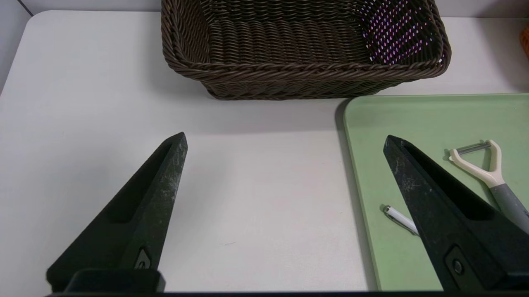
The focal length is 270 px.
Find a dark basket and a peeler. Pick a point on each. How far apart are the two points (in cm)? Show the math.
Dark basket: at (276, 50), depth ≈ 37.2 cm
Peeler: at (513, 209), depth ≈ 29.8 cm
Difference across the image ≈ 33.7 cm
Depth difference = 37.2 - 29.8 = 7.4 cm
Total distance = sqrt(difference across the image^2 + depth difference^2) = sqrt(33.7^2 + 7.4^2) = 34.5 cm
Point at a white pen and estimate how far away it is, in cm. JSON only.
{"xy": [394, 215], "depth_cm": 29.5}
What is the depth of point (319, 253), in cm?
28.3
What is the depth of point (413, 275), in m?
0.279
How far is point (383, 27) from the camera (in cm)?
36.0
